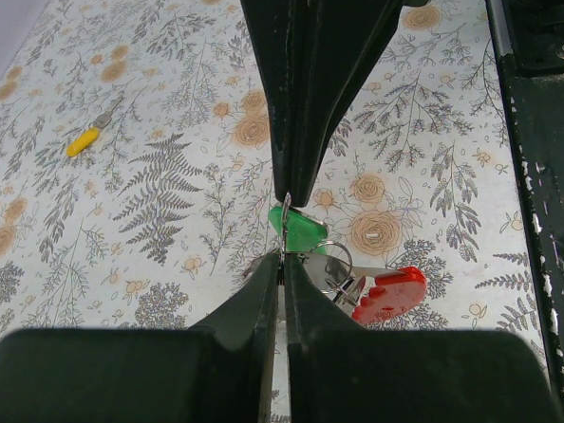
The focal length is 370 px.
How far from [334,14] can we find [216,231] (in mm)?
270

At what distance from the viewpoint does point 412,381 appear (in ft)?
0.101

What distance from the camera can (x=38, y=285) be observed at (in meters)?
0.369

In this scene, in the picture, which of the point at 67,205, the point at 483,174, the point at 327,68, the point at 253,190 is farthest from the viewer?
the point at 67,205

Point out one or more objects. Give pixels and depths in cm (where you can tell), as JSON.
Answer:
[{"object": "keyring", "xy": [385, 292]}, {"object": "green key", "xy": [298, 231], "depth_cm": 14.3}]

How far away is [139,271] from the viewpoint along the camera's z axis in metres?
0.343

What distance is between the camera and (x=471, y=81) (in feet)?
1.108

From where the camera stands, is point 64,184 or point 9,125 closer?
point 64,184

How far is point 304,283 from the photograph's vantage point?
0.362 feet

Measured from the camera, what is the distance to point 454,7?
0.388m

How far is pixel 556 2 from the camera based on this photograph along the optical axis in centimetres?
33.1

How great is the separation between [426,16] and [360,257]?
11.18 inches

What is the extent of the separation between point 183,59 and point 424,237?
0.378 m

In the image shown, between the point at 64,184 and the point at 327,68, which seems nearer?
the point at 327,68

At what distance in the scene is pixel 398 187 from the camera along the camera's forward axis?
12.14 inches

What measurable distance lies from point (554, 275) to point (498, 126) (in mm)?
133

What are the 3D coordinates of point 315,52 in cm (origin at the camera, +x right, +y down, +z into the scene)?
(0.9, -4.1, 9.4)

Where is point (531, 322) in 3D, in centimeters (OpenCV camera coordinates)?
(16.3, 7.3, 23.5)
